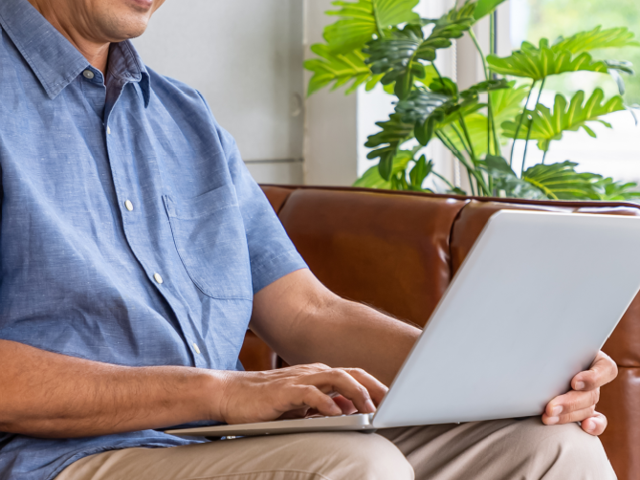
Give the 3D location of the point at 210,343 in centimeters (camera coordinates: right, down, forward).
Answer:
(-15, 15, 176)

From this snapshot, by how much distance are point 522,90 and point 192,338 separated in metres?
1.33

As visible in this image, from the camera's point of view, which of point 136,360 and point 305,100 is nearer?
point 136,360

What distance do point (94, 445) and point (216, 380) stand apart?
0.60 ft

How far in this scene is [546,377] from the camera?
157 centimetres

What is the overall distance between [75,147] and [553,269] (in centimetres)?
68

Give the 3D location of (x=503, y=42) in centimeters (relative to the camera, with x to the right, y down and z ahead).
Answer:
(48, -51, 328)

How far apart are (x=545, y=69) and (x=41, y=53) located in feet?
4.15

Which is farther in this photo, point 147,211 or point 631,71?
point 631,71

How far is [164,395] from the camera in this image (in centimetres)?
149

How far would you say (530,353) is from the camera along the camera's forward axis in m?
1.48

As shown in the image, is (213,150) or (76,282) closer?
(76,282)

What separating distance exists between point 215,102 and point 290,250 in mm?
1099

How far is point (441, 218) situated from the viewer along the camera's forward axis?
2045mm

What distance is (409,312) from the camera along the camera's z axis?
6.72ft

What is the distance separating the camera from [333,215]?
7.11ft

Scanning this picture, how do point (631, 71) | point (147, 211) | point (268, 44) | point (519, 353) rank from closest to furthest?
point (519, 353), point (147, 211), point (631, 71), point (268, 44)

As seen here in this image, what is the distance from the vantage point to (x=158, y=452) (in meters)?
1.51

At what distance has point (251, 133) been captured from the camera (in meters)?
3.09

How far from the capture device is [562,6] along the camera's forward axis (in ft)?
10.4

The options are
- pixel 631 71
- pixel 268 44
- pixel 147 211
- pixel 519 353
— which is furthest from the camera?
pixel 268 44

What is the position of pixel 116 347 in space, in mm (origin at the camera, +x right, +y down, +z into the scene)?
(-266, 140, 1632)

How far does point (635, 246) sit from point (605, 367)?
0.24 m
